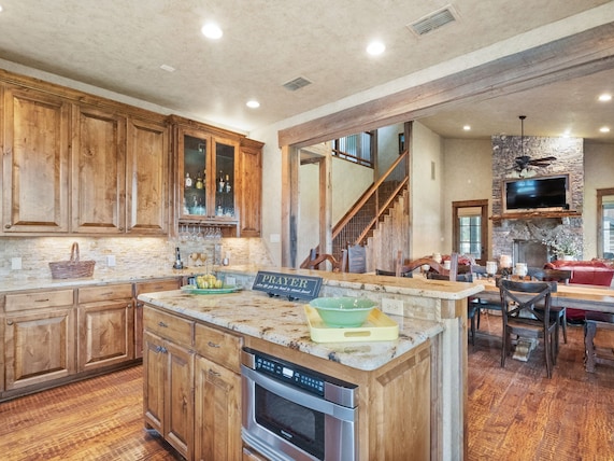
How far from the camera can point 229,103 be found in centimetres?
438

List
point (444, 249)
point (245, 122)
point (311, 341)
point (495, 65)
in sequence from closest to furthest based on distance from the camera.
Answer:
1. point (311, 341)
2. point (495, 65)
3. point (245, 122)
4. point (444, 249)

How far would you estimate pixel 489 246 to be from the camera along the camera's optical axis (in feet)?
31.8

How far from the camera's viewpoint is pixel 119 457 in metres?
2.17

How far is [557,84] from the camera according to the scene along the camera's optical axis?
4.64m

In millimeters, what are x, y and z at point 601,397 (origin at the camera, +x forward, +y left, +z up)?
(2804, -2465, -1398)

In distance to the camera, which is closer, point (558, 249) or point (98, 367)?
point (98, 367)

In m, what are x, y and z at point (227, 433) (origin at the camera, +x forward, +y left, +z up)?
(1.69, 0.38, -0.98)

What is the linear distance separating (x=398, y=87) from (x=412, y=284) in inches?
99.4

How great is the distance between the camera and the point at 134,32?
2832 mm

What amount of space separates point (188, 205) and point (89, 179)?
3.50 ft

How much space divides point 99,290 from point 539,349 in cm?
488

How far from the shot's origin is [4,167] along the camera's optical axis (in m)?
3.04

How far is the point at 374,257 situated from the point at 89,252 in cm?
449

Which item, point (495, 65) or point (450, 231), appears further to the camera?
point (450, 231)

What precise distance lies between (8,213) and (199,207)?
1.81 metres

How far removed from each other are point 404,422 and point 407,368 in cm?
21

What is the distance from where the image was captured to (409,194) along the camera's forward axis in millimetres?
7947

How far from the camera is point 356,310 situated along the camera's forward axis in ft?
4.47

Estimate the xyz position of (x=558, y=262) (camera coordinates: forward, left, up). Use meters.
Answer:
(6.67, -4.98, -0.63)

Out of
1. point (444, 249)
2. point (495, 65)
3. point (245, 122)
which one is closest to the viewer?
point (495, 65)

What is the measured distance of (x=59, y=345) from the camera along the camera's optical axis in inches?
122
